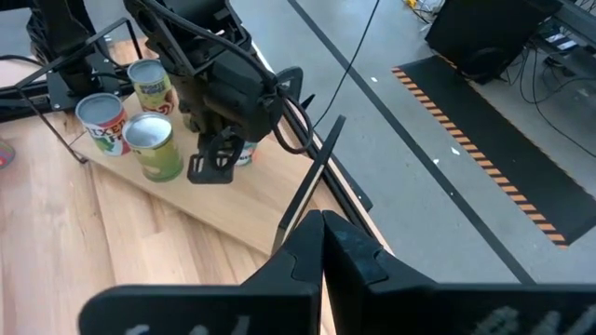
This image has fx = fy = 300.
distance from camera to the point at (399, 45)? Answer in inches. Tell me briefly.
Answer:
In camera coordinates, the point at (399, 45) has a depth of 96.5 in.
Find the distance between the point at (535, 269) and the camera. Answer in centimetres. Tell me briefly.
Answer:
The point at (535, 269) sits 150.7 cm from the camera.
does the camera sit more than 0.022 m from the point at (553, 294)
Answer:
yes
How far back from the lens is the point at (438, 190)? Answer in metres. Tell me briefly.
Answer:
Along the camera's viewing axis, the point at (438, 190) is 1.689 m out.
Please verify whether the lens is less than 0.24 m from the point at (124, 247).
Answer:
no
